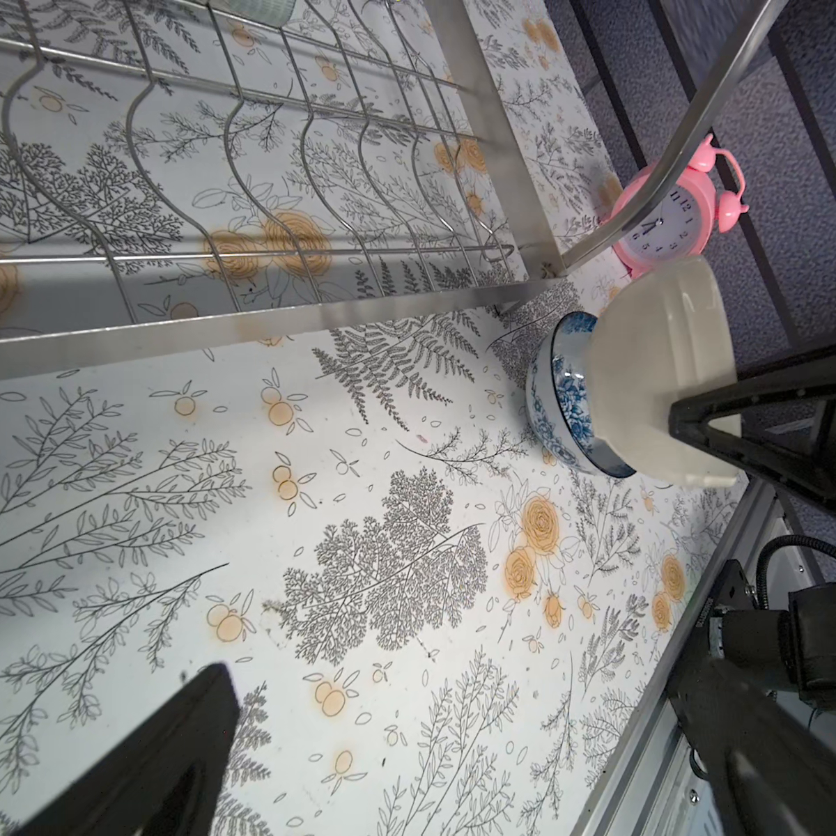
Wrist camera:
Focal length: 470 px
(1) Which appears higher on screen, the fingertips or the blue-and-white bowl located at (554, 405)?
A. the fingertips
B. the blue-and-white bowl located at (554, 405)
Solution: B.
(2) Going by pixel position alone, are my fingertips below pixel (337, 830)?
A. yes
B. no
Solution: B.
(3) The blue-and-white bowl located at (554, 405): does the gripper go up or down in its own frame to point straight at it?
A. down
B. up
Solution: A.
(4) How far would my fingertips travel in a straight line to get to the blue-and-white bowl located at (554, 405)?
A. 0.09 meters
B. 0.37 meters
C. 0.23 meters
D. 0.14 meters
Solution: C.
